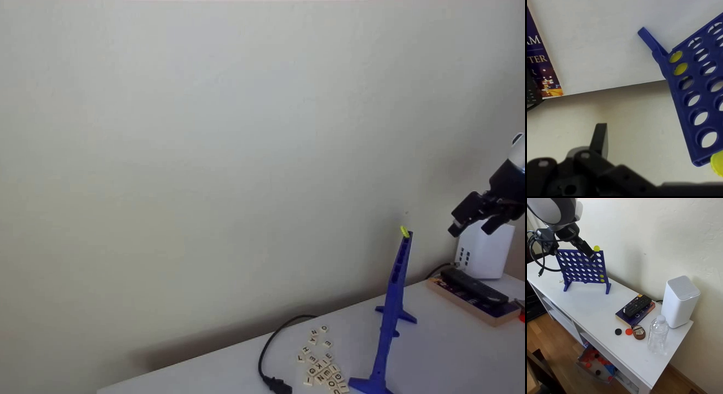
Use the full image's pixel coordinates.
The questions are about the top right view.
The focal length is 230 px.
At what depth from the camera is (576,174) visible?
11.0 cm

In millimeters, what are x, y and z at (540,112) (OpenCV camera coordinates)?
(-192, 34, 536)

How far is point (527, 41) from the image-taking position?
374mm

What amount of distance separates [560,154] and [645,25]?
288mm

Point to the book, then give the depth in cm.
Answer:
[535,49], 38.6 cm

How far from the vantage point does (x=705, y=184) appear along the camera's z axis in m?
0.097

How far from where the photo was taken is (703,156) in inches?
9.63

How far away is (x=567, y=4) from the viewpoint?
1.199 feet

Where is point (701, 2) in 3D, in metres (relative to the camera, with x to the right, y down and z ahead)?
(0.124, -0.153, 0.379)

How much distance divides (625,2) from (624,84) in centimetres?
16.6

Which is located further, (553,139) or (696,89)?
(553,139)

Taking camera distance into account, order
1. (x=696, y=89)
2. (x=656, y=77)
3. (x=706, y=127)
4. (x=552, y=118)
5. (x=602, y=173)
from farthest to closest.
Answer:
(x=552, y=118), (x=656, y=77), (x=696, y=89), (x=706, y=127), (x=602, y=173)

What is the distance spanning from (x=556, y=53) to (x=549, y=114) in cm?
16.6

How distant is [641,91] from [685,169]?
0.705 feet

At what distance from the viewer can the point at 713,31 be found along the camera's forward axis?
0.348 meters

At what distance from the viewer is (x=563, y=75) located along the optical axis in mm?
460

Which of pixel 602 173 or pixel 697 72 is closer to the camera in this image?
pixel 602 173

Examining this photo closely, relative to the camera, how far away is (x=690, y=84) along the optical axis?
1.060 ft
